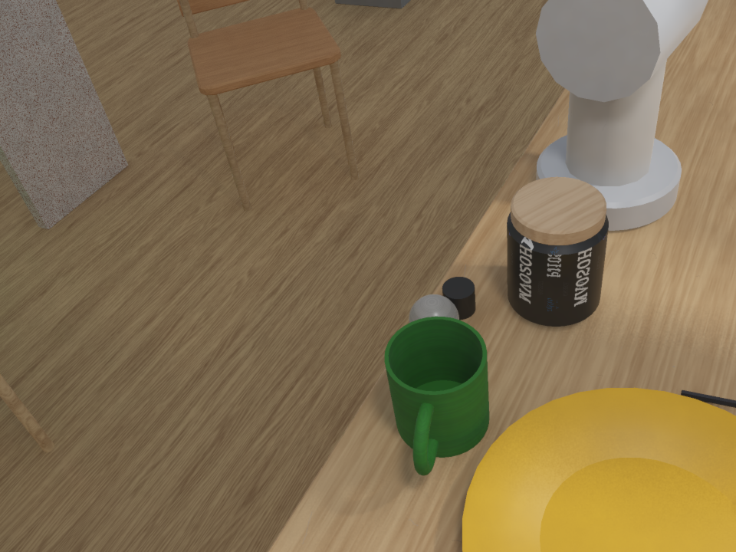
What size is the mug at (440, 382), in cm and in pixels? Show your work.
True span ≈ 10.3 cm
Endpoints: (428, 317), (454, 455)
Span in pixels = √((454 − 428)² + (455 − 317)²) = 140 px
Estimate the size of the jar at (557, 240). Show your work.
True span ≈ 12.4 cm
Endpoints: (557, 177), (557, 326)
Span in pixels = 326 − 177 = 149 px
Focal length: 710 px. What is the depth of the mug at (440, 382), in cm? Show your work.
Distance = focal length × true span ÷ span in pixels = 710 × 10.3 ÷ 140 = 52.2 cm
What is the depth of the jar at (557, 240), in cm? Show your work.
Distance = focal length × true span ÷ span in pixels = 710 × 12.4 ÷ 149 = 59.1 cm
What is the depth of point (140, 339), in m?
1.99
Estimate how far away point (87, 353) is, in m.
1.98
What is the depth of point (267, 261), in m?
2.16
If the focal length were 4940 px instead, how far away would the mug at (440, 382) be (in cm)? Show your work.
Distance = focal length × true span ÷ span in pixels = 4940 × 10.3 ÷ 140 = 363.4 cm
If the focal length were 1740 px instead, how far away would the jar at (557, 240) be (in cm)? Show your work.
Distance = focal length × true span ÷ span in pixels = 1740 × 12.4 ÷ 149 = 144.8 cm
